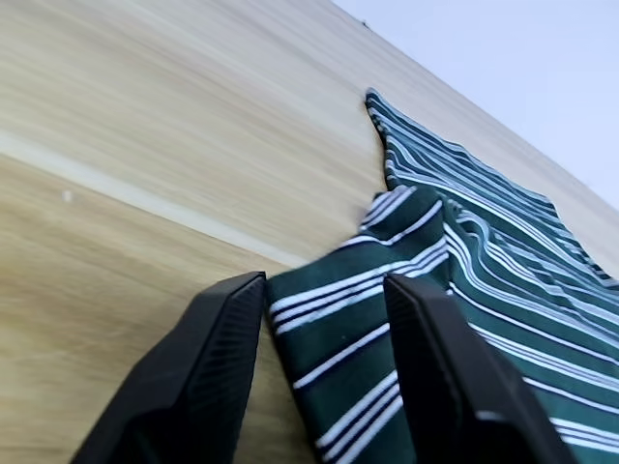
The camera is separated from the point at [244, 148] by 15.6 cm.
The estimated depth of the point at [274, 110] from the camera is 19.6 cm.
The nearer to the camera, of the point at [509, 279] and the point at [252, 287], is the point at [252, 287].
The point at [446, 345] lies at roughly 6.1 cm from the camera.
